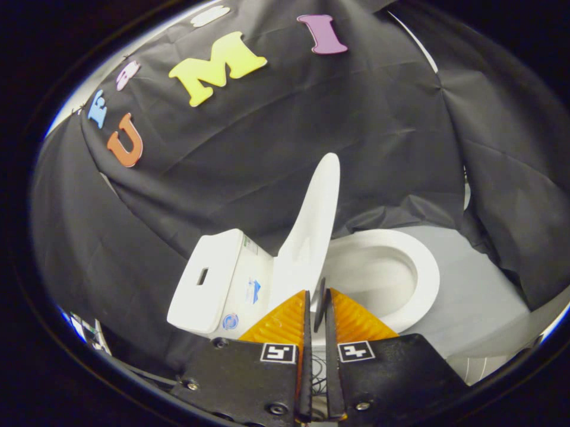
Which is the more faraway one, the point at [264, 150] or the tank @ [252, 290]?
the point at [264, 150]
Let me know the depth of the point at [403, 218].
1009 mm
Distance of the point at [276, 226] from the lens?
1247 mm
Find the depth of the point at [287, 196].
1074 mm
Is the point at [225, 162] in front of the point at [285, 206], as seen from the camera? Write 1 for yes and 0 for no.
1
